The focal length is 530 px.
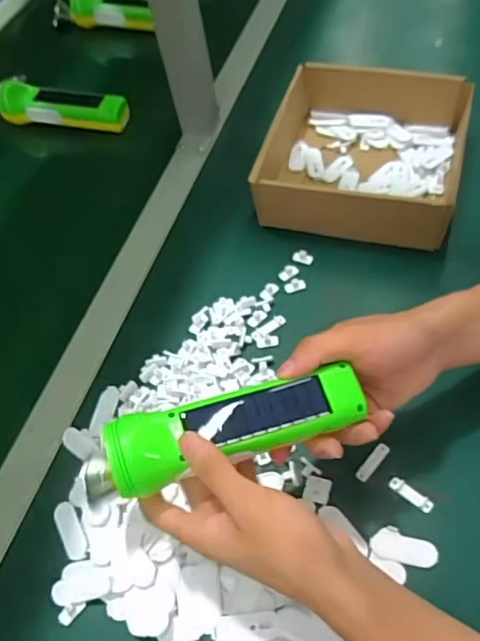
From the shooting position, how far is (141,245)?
601 mm

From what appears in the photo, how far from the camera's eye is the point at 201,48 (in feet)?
2.296

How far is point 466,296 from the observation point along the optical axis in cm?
38.7

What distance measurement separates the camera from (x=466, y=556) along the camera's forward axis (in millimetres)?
376

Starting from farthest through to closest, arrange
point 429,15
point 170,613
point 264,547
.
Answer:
point 429,15
point 170,613
point 264,547

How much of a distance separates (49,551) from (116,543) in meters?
0.084

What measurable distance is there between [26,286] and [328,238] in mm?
581

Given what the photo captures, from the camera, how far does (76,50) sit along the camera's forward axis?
94.8 cm

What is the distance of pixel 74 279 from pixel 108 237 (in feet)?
0.315

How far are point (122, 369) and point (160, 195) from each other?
9.60 inches

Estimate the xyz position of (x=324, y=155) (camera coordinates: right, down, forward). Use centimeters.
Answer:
(10.8, -19.9, 67.1)

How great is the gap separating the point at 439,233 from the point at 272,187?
0.580 feet

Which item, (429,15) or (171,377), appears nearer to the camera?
(171,377)

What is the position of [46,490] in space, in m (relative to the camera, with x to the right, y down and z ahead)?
(-0.169, 0.153, 0.470)

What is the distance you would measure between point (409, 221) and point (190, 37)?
36.9 centimetres

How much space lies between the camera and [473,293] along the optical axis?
1.288 ft

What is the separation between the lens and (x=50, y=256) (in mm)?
935

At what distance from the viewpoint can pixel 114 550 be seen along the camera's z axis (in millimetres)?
404

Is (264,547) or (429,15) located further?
(429,15)

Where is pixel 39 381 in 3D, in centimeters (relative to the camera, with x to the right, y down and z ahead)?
(-35.2, 11.7, 96.8)

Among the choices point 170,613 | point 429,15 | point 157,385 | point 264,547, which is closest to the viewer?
point 264,547

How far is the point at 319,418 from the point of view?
0.330 m
